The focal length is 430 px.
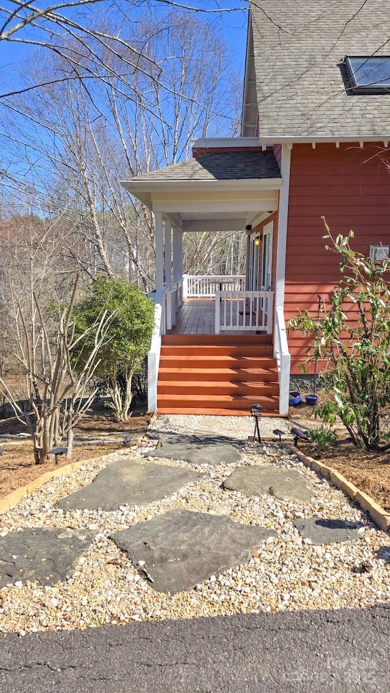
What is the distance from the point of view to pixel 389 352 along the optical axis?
4.61 meters

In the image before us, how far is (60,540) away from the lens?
2.95 metres

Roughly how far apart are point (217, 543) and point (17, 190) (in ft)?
12.4

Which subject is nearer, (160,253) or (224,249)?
(160,253)

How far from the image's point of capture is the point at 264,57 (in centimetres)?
873

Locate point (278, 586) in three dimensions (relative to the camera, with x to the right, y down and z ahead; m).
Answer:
(0.49, 1.39, 2.51)

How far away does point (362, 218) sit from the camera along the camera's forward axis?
7582mm

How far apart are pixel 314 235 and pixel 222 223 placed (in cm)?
642

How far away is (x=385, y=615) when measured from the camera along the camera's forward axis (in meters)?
2.30

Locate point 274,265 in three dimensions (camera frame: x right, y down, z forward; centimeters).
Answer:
(153, -156, 832)

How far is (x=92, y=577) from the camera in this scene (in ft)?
8.50

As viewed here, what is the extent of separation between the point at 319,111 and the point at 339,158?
0.92 metres

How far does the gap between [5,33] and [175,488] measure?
3.94m

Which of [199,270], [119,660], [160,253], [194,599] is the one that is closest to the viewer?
[119,660]

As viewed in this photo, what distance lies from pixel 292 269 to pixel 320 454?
4.05 metres

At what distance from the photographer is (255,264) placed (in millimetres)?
12055

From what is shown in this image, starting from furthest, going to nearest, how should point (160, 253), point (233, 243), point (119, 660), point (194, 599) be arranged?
point (233, 243) → point (160, 253) → point (194, 599) → point (119, 660)

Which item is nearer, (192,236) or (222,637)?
(222,637)

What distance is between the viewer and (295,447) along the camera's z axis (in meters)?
5.03

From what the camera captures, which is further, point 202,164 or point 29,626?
point 202,164

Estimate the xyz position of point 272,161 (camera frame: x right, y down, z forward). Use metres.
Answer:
(1.50, -3.58, 8.38)

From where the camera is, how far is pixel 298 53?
28.8ft

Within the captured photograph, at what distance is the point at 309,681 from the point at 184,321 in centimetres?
848
